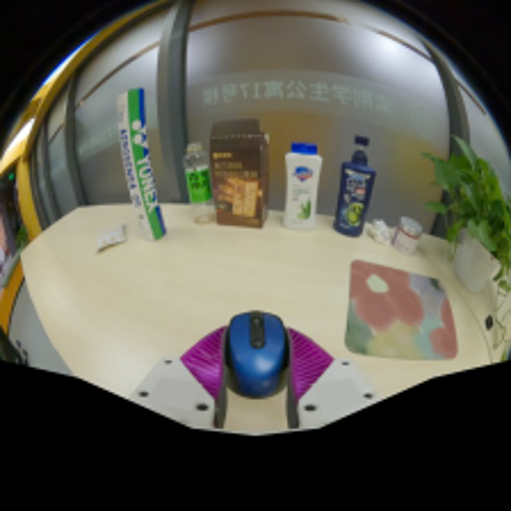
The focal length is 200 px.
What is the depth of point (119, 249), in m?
0.43
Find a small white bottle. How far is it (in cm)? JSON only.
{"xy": [304, 163], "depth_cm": 36.9}
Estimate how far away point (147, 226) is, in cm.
42.8
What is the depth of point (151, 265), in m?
0.38
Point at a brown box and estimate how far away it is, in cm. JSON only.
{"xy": [238, 149], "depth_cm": 37.1}
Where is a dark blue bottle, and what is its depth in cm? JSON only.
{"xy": [357, 179], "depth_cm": 35.8}
